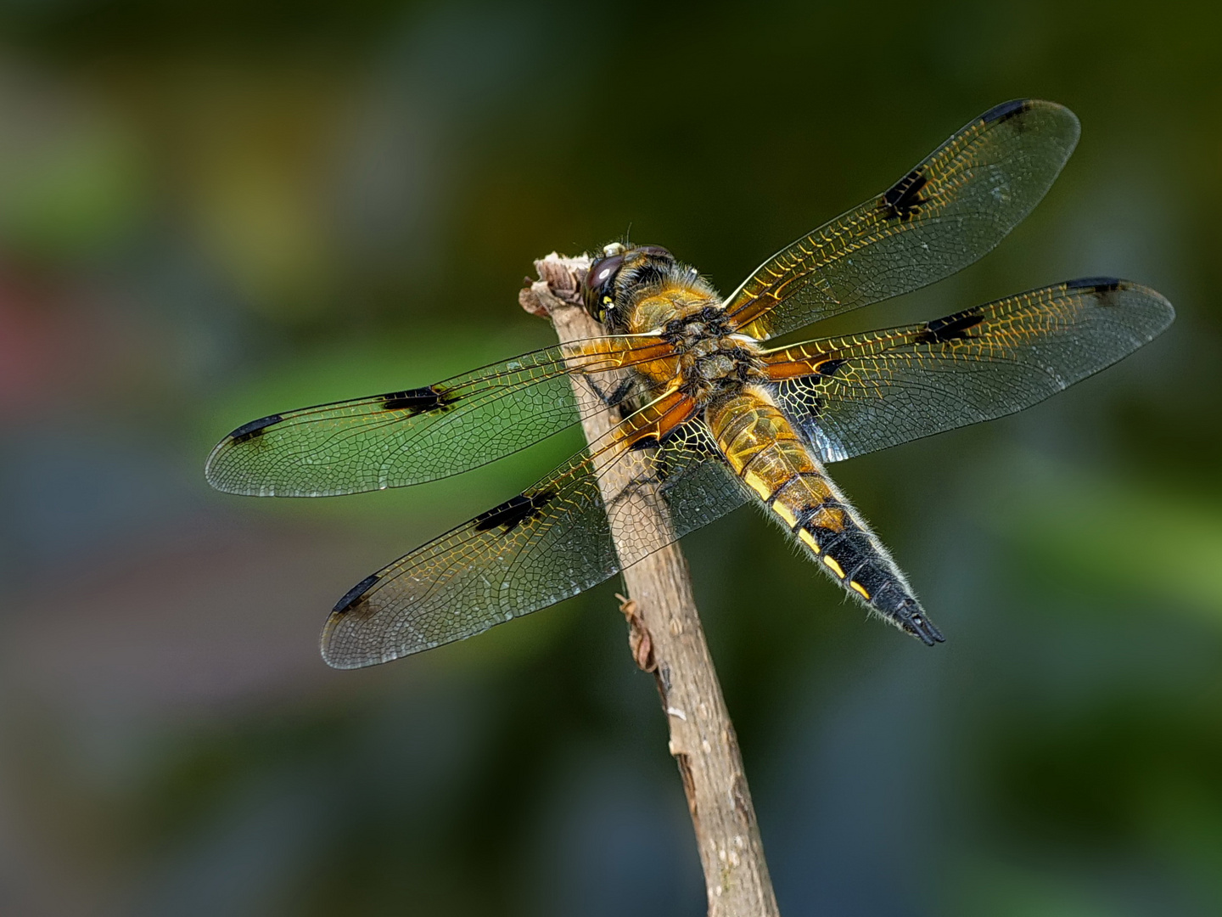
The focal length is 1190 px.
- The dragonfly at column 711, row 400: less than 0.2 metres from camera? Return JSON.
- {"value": true}
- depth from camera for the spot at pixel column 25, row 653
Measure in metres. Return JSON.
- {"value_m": 0.115}
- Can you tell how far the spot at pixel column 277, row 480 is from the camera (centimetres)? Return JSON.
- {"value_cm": 8.7}
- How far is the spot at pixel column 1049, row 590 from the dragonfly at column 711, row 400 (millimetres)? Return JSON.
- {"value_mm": 42}
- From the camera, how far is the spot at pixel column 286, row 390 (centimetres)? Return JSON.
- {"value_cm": 12.0}
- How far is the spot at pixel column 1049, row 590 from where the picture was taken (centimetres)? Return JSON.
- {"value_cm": 11.2}
